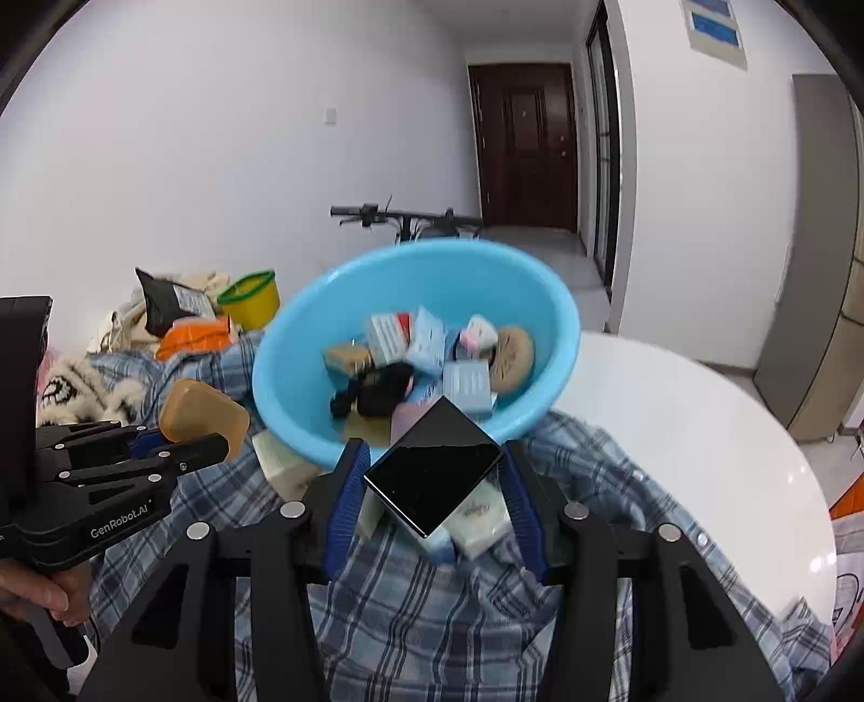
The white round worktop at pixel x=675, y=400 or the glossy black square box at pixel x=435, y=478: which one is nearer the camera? glossy black square box
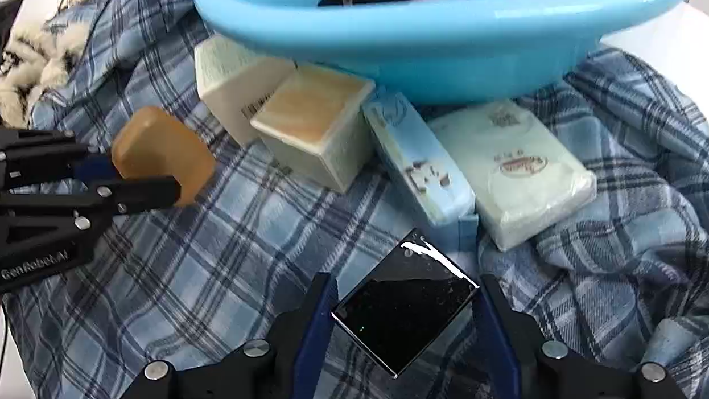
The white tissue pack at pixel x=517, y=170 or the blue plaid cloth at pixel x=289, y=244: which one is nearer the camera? white tissue pack
